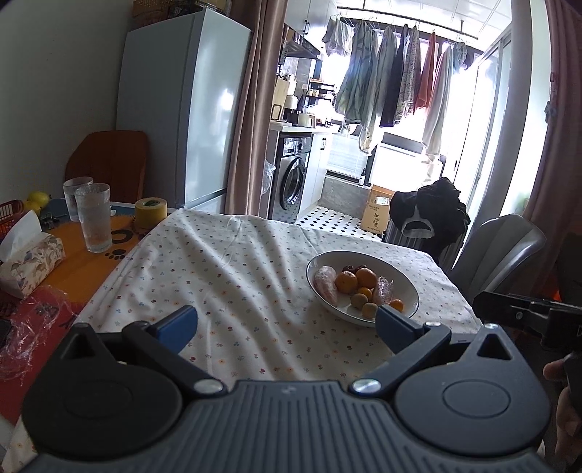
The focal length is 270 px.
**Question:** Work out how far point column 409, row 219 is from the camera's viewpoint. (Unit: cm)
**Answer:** It's about 131.4 centimetres away.

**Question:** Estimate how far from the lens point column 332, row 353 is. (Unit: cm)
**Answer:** Close to 34.4 centimetres.

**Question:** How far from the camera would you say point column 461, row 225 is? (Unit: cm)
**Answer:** 116.9 centimetres or so.

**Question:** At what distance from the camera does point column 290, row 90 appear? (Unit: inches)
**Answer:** Point column 290, row 90 sits about 97.0 inches away.

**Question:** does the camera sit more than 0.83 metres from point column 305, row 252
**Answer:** no

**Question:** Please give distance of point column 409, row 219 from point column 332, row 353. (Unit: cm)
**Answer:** Best guess: 116.1 centimetres.

